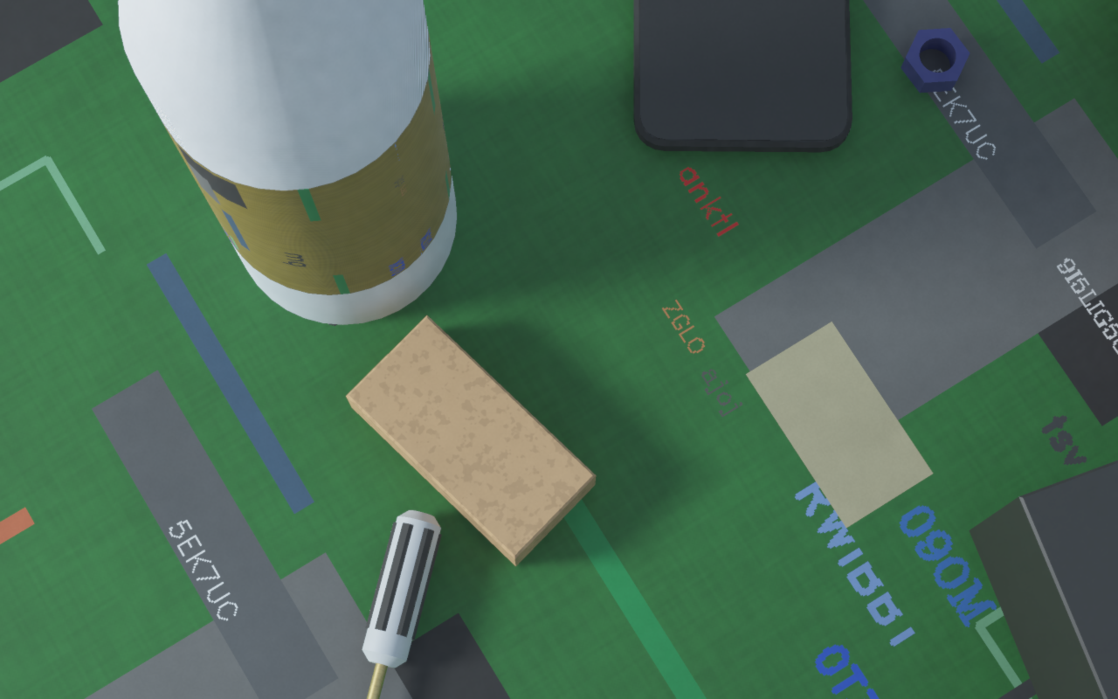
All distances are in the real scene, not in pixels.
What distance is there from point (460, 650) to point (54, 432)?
0.505 ft

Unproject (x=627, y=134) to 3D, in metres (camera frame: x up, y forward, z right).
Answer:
(0.074, 0.692, 0.024)

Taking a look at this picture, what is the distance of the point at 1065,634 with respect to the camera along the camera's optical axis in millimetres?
592

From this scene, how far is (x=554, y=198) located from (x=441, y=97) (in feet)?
0.176

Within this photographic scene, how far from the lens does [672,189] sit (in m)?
0.687

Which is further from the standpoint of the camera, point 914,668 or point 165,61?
point 914,668

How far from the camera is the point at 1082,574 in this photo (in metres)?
0.583

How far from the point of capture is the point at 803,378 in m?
0.673

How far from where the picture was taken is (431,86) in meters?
0.551

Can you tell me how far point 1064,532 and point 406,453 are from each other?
20.7 centimetres

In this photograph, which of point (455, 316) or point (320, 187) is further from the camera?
point (455, 316)

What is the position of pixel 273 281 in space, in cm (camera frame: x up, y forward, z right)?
(2.2, 64.0, -9.1)

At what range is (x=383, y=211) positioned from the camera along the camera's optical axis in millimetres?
575

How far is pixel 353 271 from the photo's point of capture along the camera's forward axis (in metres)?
0.615

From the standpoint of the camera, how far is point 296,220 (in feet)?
1.827

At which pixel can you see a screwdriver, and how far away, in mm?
(400,593), 641 mm

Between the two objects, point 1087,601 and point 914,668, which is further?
point 914,668

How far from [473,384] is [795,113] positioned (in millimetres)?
146
